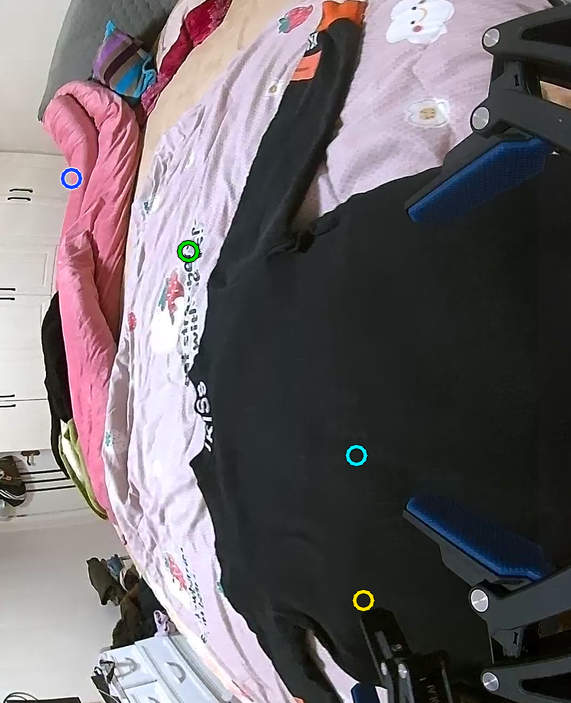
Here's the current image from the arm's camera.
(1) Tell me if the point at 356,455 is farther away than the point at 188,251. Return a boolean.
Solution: False
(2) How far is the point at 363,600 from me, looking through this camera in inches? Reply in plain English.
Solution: In this image, the depth of the point at 363,600 is roughly 8.6 in.
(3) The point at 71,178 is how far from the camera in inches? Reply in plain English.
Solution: The camera's distance to the point at 71,178 comes out to 41.7 in.
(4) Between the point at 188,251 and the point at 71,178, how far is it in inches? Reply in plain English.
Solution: The point at 188,251 lies at a distance from the point at 71,178 of about 43.5 in.
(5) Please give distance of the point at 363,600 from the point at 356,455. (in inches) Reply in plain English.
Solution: The estimated distance from the point at 356,455 to the point at 363,600 is 5.2 in.
